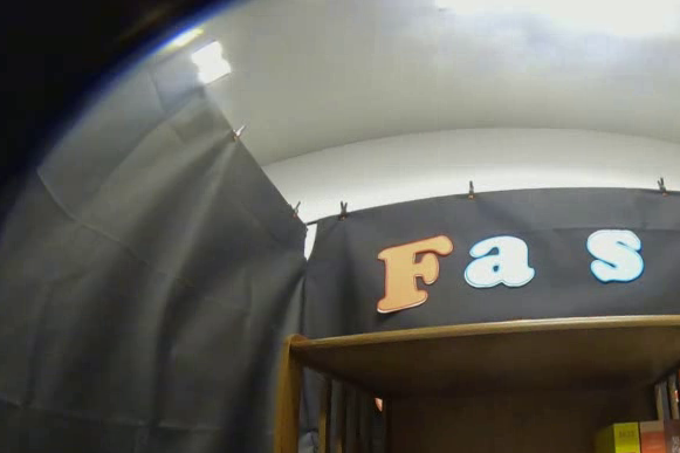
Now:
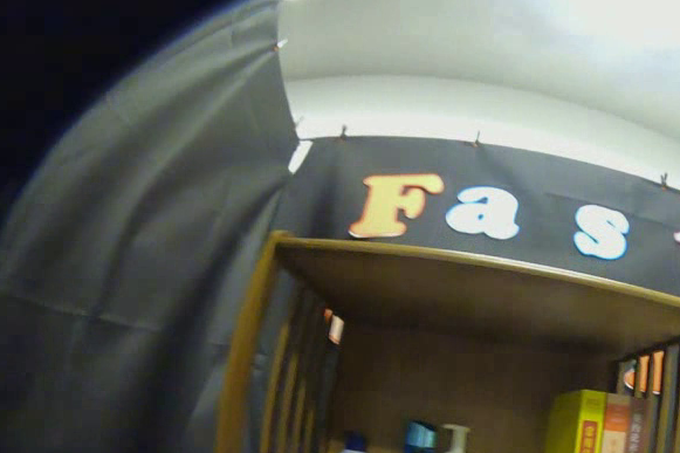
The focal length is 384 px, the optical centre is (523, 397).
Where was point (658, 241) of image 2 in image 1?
[674, 249]
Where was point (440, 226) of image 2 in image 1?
[459, 286]
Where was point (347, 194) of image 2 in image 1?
[365, 272]
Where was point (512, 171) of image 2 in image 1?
[513, 214]
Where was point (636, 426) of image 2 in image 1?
[676, 449]
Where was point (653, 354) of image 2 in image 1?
out of view
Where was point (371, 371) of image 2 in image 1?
[419, 441]
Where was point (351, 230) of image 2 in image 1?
[377, 306]
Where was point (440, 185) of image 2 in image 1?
[449, 245]
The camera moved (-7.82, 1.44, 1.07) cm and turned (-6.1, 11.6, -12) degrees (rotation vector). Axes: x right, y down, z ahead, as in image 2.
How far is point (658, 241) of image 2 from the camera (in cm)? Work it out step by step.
Match in image 1: (674, 249)
Lens distortion: too large to triangulate
Depth ≈ 135.9 cm
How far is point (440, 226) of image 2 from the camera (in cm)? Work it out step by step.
Match in image 1: (459, 286)
Lens distortion: too large to triangulate
Depth ≈ 117.2 cm
